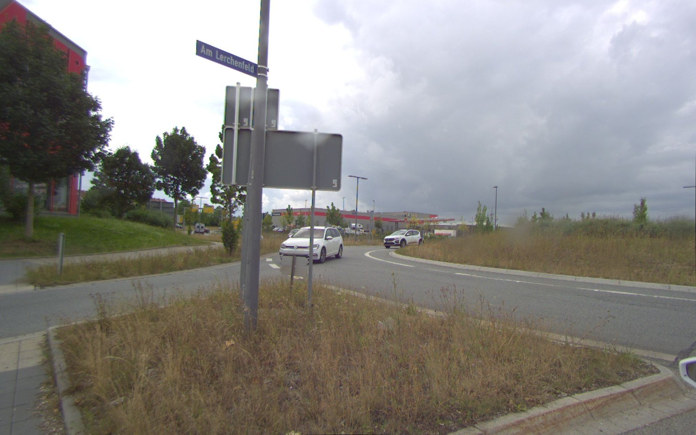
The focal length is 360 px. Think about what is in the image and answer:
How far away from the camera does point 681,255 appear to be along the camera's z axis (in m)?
11.7

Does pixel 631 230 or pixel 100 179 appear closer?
pixel 631 230

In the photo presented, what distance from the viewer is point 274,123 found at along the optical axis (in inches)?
217

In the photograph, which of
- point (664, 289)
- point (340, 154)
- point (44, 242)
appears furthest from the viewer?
point (44, 242)

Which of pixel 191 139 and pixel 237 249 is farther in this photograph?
pixel 191 139

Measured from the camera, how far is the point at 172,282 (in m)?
8.41

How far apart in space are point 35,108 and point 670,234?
24.7 meters

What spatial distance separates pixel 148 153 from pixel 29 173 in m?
13.0

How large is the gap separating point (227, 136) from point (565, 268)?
1061cm

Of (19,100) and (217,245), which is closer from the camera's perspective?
(19,100)

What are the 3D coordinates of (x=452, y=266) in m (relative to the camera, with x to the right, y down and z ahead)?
(3.51, 1.54, 12.30)

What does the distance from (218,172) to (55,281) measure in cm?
582

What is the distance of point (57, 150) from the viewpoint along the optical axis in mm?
12954

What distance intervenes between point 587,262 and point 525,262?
1.77 meters

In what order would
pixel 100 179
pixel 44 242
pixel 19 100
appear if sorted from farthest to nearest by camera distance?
pixel 100 179
pixel 44 242
pixel 19 100

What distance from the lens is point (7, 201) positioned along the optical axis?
53.7 ft

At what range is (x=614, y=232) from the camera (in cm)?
1513

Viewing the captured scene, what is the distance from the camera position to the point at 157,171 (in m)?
26.5

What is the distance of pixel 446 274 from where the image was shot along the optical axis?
10.2 meters

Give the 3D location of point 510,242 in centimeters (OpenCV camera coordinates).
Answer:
(740, 100, 1648)

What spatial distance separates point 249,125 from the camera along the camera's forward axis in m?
4.07

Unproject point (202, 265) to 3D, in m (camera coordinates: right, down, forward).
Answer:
(-4.86, 1.43, 11.70)

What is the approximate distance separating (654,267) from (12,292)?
650 inches
